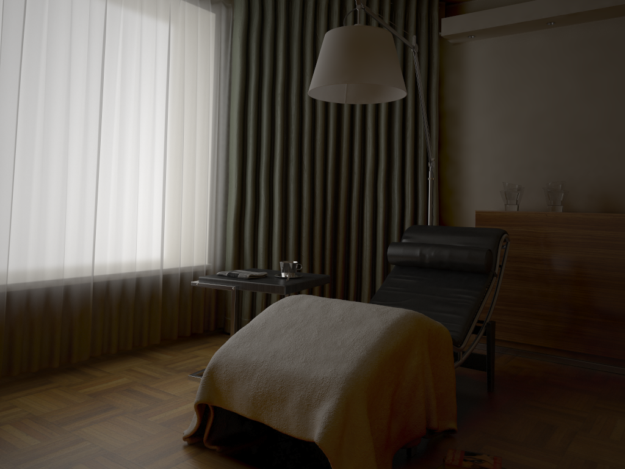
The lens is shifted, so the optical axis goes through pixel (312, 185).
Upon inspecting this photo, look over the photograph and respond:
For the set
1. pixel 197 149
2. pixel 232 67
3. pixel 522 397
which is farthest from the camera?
pixel 232 67

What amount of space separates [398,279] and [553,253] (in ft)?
3.34

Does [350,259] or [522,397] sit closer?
[522,397]

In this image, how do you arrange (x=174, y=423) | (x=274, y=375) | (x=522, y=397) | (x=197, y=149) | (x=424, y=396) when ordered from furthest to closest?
(x=197, y=149) > (x=522, y=397) > (x=174, y=423) > (x=424, y=396) > (x=274, y=375)

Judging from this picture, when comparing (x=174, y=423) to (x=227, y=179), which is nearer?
(x=174, y=423)

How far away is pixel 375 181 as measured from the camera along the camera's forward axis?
13.0 feet

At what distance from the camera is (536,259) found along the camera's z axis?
3.30 meters

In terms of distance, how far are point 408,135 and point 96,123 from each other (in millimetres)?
2120

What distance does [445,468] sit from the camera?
1.74 metres

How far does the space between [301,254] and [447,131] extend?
1475 millimetres

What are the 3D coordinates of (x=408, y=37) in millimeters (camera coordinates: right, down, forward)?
(708, -1093, 3972)

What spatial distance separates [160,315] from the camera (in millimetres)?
3286

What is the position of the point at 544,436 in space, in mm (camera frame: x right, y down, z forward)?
(925, 1001, 2152)

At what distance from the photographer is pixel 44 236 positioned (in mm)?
2725

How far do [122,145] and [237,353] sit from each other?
5.40 ft

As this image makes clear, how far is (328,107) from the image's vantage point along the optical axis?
3867 millimetres

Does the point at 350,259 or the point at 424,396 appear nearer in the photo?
the point at 424,396

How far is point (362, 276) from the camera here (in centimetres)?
392

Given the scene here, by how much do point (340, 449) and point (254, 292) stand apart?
222 cm

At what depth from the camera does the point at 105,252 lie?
9.91 ft

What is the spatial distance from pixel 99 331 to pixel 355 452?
1.90 meters

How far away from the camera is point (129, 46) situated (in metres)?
3.15

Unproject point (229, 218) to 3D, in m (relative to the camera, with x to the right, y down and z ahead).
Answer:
(-0.58, 0.22, 3.74)
